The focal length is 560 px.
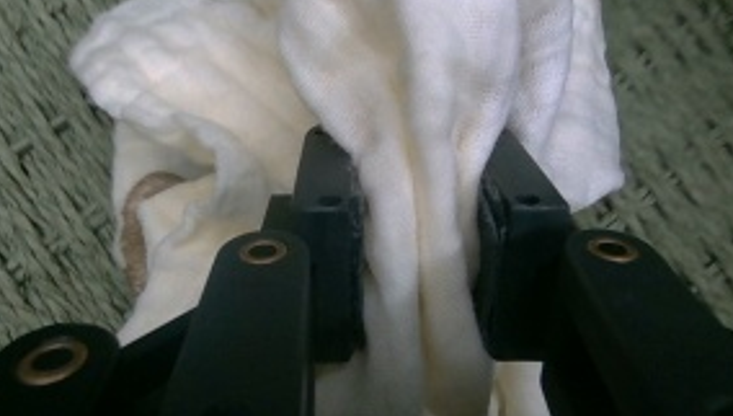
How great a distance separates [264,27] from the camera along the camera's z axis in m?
0.103

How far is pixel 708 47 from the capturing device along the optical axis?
151 mm

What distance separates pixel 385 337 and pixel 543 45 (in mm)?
56

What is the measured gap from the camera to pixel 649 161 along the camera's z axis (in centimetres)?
14.8

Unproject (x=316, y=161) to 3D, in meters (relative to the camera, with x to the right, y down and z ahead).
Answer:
(-0.008, -0.008, 0.090)

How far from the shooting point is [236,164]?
100mm

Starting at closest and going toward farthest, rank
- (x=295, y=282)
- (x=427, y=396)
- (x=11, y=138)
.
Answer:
(x=295, y=282)
(x=427, y=396)
(x=11, y=138)

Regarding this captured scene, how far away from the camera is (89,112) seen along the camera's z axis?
0.135m

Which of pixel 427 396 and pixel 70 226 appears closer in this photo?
pixel 427 396

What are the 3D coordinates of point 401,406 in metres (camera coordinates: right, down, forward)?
(0.005, 0.031, 0.089)

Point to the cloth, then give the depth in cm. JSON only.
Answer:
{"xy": [424, 29], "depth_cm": 8.5}

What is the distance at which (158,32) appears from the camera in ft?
0.342

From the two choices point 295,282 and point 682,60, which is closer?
point 295,282

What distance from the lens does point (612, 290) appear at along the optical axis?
2.59 inches

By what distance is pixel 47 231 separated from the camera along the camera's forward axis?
0.438ft

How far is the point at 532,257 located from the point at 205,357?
0.151ft

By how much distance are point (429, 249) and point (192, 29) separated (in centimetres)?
6.1
